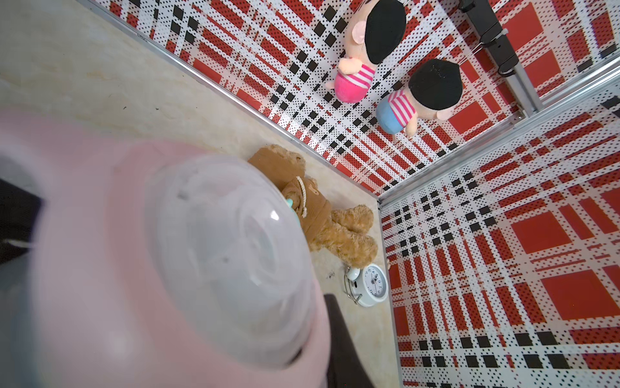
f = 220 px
Operator: Which is the far one, the spot at [545, 147] or the spot at [297, 365]?
Robot: The spot at [545, 147].
Operator: The spot at [303, 292] is how far from the camera? No need to be exact.
Robot: Approx. 0.07 metres.
Operator: Estimate how far from the lens the spot at [497, 116] is. No need to be exact.
Robot: Approx. 0.56 metres.
Operator: Range to the spot at [357, 137]? No need to be exact.
Robot: Approx. 0.67 metres.
Operator: Need the farther of the spot at [485, 289] and the spot at [103, 118] from the camera.
Robot: The spot at [485, 289].
Operator: If I drew a straight line from the spot at [303, 292] to the spot at [485, 289], how long would it be? No need to be exact.
Robot: Approx. 0.61 metres.
Operator: How distant is the spot at [545, 147] from the spot at [103, 118]? No need to be exact.
Robot: Approx. 0.89 metres.
